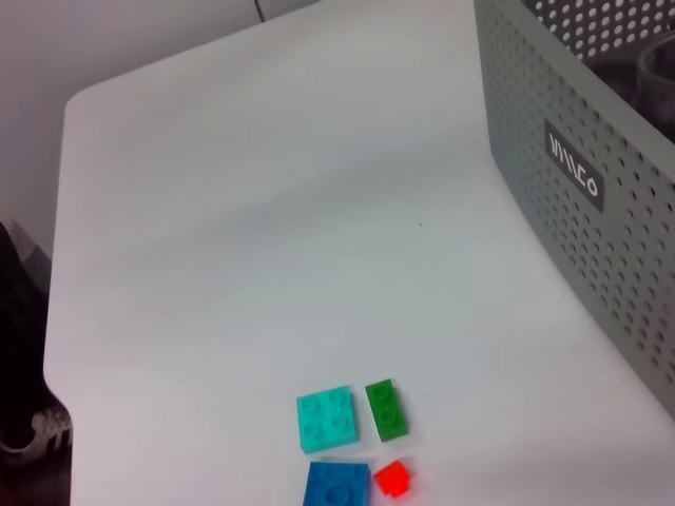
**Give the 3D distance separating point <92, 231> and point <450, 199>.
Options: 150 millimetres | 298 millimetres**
298 millimetres

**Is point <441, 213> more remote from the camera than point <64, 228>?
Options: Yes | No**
No

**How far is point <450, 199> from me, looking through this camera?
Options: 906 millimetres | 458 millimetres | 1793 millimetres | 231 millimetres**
458 millimetres

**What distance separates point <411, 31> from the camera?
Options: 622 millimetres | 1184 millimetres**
622 millimetres

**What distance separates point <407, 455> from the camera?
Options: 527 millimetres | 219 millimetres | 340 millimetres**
340 millimetres

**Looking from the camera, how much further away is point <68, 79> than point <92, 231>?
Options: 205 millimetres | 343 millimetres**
205 millimetres

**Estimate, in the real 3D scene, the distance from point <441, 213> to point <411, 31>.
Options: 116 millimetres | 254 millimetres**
254 millimetres

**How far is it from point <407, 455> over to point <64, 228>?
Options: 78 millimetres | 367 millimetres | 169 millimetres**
367 millimetres

